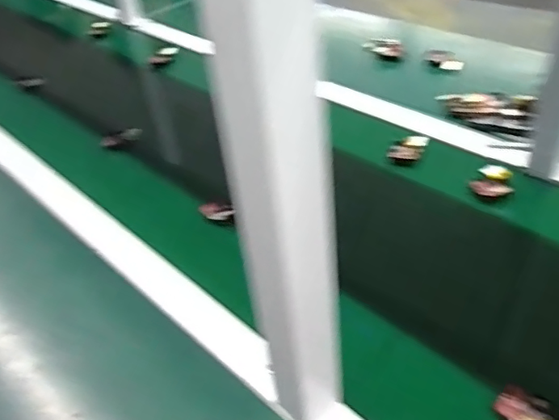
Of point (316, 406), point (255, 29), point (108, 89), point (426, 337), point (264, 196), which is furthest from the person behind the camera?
point (108, 89)

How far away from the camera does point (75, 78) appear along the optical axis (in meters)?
1.131

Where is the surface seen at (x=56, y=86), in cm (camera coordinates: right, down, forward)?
(-45.7, -25.2, 110.1)

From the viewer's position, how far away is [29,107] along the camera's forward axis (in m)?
1.010

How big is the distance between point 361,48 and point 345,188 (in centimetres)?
39.3

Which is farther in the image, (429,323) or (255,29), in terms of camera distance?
(429,323)

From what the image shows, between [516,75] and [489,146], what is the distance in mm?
250

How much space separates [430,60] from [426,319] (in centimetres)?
48.7

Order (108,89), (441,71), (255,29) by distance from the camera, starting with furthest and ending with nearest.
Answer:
(108,89) > (441,71) > (255,29)

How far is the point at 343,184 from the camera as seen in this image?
674mm

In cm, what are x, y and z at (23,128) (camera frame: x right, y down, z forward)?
(-48.3, -15.4, 101.5)

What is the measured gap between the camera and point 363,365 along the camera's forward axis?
50.2 cm

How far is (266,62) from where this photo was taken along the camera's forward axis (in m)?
0.242

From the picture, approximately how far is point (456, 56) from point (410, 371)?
0.626 metres

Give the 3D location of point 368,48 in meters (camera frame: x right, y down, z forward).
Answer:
(0.160, -0.288, 0.964)

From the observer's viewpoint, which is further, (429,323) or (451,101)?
(451,101)

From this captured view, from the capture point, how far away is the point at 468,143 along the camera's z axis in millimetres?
715

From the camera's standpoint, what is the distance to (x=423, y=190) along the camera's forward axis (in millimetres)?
665

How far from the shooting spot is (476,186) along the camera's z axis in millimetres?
657

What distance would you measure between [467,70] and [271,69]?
2.459ft

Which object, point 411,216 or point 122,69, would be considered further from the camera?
point 122,69

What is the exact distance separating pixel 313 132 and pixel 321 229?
6.6 cm

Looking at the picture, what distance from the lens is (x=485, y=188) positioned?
0.652 m
